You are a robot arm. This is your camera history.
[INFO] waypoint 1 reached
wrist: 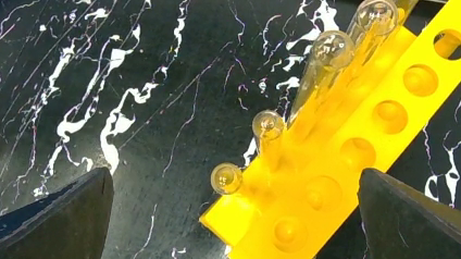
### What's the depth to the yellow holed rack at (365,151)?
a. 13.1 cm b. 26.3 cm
b

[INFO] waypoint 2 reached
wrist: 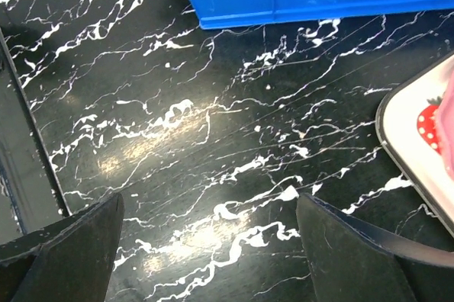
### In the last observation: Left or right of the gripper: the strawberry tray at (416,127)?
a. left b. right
b

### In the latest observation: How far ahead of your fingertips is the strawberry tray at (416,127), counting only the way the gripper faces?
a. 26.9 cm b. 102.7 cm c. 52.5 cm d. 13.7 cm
d

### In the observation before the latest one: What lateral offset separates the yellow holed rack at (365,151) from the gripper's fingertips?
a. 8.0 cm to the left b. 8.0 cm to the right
b

